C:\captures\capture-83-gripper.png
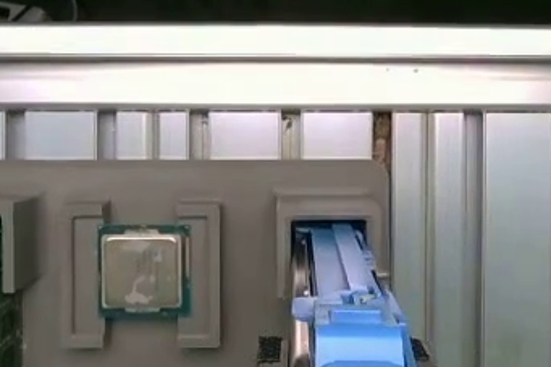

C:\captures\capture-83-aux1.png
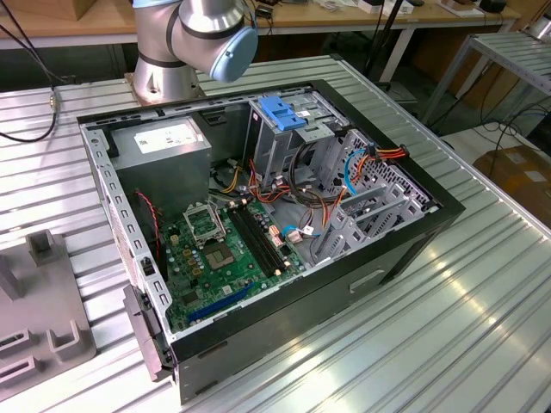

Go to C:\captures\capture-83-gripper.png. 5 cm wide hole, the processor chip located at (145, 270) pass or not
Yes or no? yes
